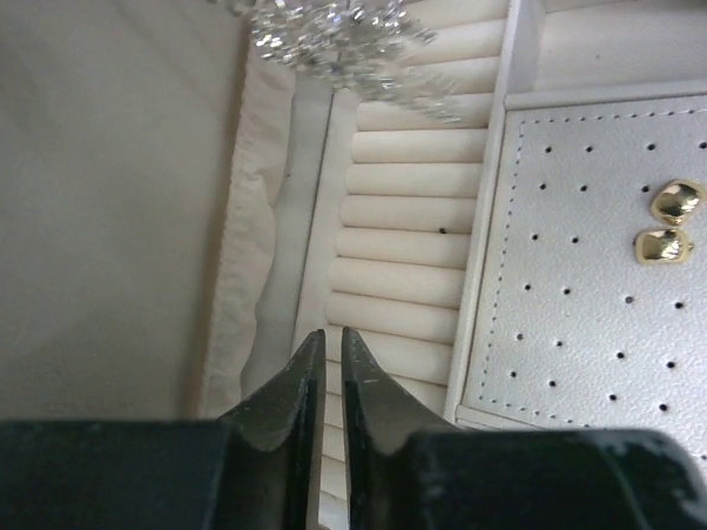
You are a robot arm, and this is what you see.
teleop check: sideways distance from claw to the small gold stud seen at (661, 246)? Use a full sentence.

Taken left-right from the claw, the small gold stud seen at (661, 246) is located 93 millimetres right.

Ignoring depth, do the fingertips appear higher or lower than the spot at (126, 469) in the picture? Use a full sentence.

In the picture, the fingertips appear higher than the spot at (126, 469).

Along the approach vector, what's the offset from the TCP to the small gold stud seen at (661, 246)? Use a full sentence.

To be level with the small gold stud seen at (661, 246), the gripper must still advance 9 millimetres.

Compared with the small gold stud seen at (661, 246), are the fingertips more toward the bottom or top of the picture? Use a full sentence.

The fingertips are nearer the bottom of the picture than the small gold stud seen at (661, 246).

